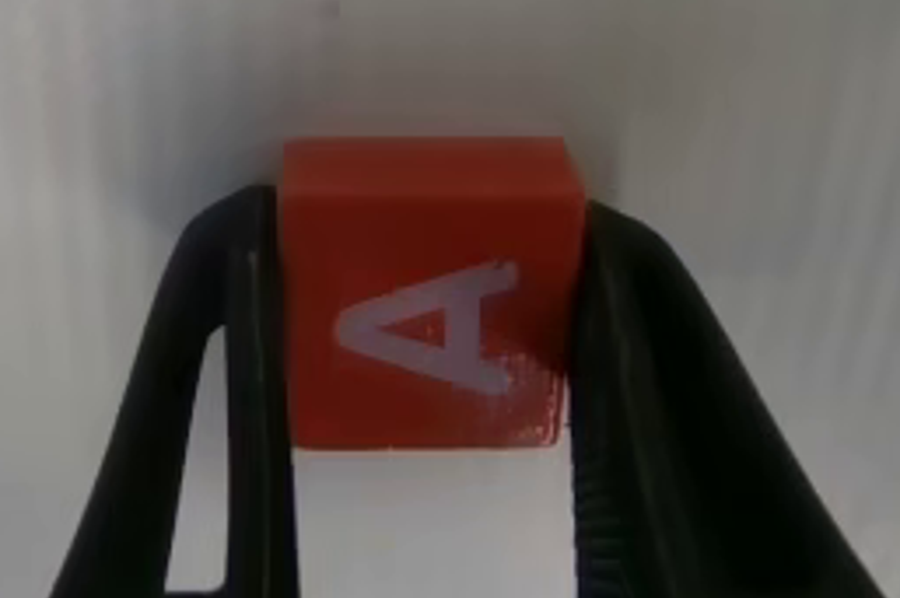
Operator: For a two-finger grasp, how wide is the block?
Robot: 2.7 centimetres.
Operator: Compute the depth of the block in camera coordinates.
Robot: 10.9 centimetres.
